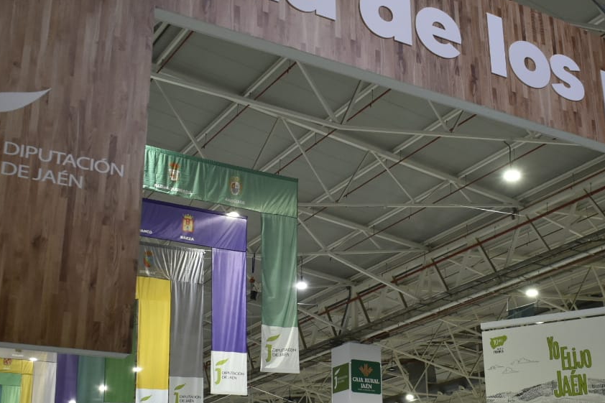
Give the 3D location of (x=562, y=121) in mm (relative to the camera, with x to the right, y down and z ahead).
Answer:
(1580, -490, 4913)

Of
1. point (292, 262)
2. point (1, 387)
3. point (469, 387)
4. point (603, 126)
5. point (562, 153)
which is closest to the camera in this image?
point (603, 126)

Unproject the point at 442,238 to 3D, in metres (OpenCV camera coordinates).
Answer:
(2.64, 0.70, 15.36)

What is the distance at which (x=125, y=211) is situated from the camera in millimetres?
3492

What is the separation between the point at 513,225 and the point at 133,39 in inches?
457

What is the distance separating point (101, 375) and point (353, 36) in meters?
9.33

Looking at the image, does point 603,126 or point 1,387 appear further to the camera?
point 1,387

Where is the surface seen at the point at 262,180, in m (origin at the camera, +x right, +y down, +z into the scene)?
(-0.47, -0.25, 10.02)

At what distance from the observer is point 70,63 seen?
361 cm

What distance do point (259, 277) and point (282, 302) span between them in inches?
306

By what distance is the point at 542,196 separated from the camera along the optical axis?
43.7ft

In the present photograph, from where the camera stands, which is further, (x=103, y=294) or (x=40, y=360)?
(x=40, y=360)

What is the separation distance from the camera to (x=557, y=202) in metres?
13.6

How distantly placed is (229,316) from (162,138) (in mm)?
3956

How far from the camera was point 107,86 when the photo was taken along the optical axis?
144 inches

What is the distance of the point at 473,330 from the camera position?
20.1 metres

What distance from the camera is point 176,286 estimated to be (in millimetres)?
9995

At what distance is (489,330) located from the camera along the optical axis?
1086 centimetres

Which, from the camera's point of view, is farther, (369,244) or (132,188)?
(369,244)

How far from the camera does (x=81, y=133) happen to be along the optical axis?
352 cm

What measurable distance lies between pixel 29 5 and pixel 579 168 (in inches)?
414

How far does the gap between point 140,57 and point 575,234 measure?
12371mm

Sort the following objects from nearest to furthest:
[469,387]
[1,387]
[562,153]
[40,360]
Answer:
1. [562,153]
2. [40,360]
3. [1,387]
4. [469,387]
